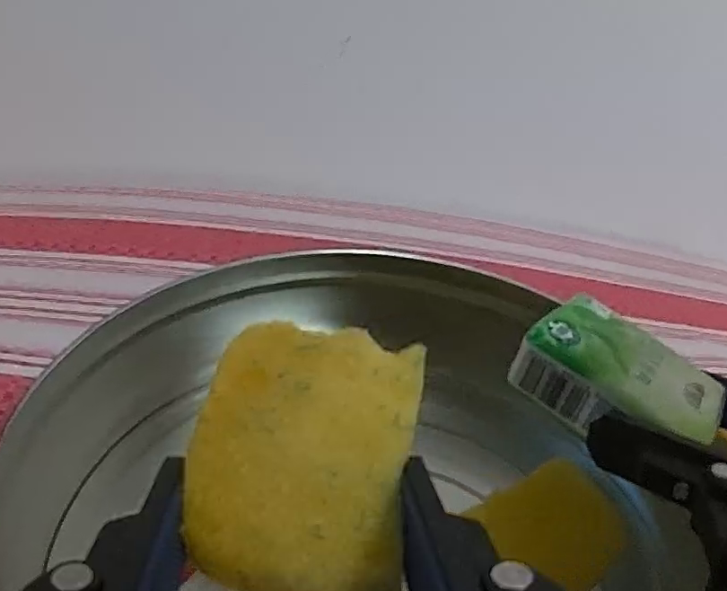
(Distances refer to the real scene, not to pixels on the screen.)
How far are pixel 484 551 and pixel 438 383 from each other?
0.15 m

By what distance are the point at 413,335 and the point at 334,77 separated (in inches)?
10.40

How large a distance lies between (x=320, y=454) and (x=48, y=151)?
1.388 feet

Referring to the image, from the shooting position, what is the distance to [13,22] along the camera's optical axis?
33.3cm

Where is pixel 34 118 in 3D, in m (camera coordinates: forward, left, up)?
(0.382, 0.267, 0.154)

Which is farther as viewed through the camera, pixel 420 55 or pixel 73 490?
pixel 420 55

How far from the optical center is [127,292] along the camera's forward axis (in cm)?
29.9

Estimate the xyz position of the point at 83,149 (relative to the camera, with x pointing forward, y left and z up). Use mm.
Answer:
(410, 232, 128)

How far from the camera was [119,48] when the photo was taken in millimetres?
370

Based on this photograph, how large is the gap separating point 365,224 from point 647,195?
1.082 ft

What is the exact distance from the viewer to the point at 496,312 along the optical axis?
0.25 m

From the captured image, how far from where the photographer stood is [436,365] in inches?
9.52

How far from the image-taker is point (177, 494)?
0.10 metres

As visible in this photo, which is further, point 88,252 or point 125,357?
point 88,252

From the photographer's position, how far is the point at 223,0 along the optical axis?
366mm

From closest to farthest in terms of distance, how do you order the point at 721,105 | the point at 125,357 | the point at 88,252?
1. the point at 125,357
2. the point at 88,252
3. the point at 721,105

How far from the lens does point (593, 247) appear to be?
19.46 inches

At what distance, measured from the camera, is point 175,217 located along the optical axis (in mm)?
383

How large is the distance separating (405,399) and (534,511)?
3.36 inches

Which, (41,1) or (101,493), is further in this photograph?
(41,1)

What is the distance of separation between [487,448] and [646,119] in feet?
1.39

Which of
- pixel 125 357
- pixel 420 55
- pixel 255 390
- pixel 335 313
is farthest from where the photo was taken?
pixel 420 55

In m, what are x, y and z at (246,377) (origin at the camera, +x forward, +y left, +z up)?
(0.113, 0.024, -0.017)
